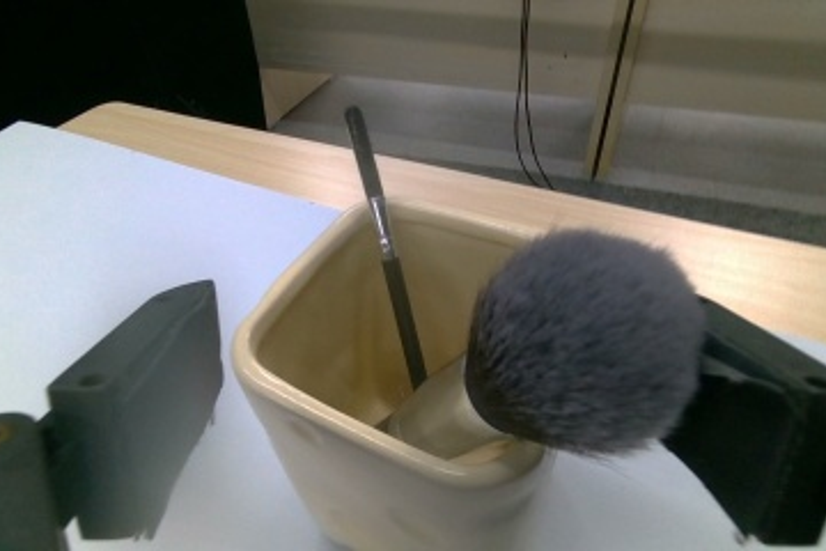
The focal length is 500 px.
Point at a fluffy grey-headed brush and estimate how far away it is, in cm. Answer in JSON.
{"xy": [583, 338], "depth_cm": 6.9}
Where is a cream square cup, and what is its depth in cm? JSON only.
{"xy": [349, 471], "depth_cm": 12.0}
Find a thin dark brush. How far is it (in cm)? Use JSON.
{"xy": [384, 246], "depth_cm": 16.1}
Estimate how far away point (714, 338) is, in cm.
7.0
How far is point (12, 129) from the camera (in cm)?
51.5
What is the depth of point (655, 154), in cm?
134.9
